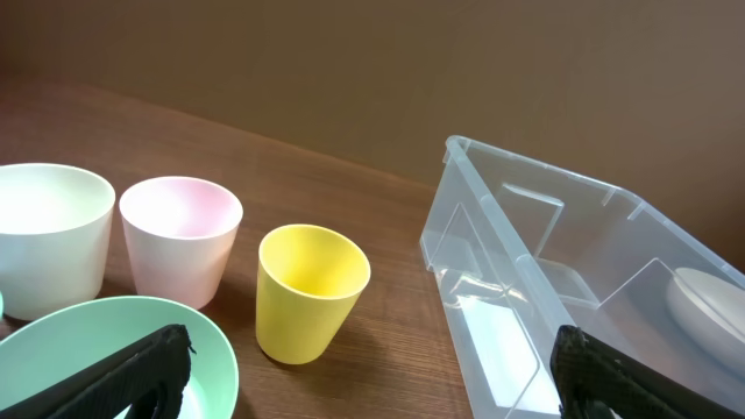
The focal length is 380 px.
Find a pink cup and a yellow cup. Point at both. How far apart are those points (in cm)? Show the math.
Pink cup: pixel (182, 213), depth ~ 29.5 cm
Yellow cup: pixel (314, 265), depth ~ 30.0 cm
Difference across the image ~ 11.1 cm
Depth difference = 30.0 - 29.5 = 0.5 cm
Total distance = sqrt(difference across the image**2 + depth difference**2) = sqrt(11.1**2 + 0.5**2) = 11.1 cm
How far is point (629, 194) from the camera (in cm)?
48.1
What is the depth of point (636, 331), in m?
0.425
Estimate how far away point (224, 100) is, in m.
0.567
